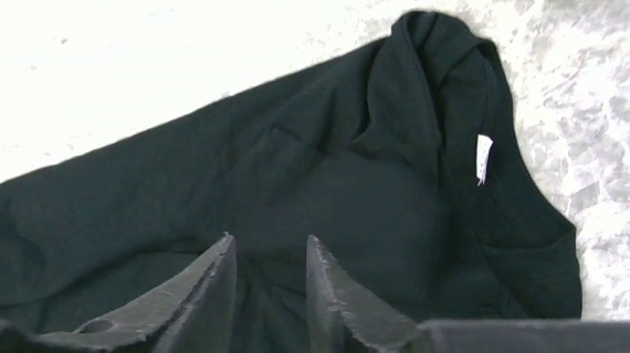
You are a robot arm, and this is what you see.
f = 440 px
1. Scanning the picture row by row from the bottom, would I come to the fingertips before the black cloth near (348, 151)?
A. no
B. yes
B. yes
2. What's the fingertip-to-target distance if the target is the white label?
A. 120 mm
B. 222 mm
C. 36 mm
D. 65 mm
B. 222 mm
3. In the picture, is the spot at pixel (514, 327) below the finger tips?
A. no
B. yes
B. yes
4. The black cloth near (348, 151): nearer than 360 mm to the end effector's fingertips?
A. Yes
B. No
A. Yes
